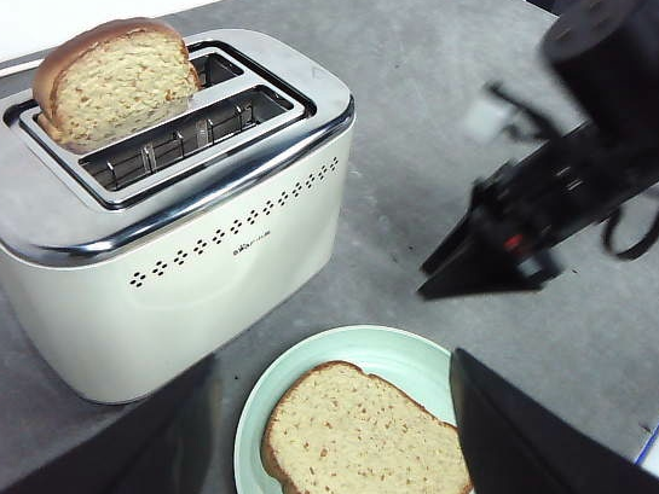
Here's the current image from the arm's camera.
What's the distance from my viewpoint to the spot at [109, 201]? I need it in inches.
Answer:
Roughly 11.8 inches.
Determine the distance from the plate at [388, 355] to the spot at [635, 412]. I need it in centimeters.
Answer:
They're about 21.0 centimeters apart.
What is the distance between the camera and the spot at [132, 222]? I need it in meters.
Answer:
About 0.294 meters.
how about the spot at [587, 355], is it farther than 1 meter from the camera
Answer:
no
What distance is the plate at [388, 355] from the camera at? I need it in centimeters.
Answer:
The camera is 46.4 centimeters from the plate at [388, 355].
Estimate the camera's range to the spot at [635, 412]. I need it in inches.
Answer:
It's 18.1 inches away.
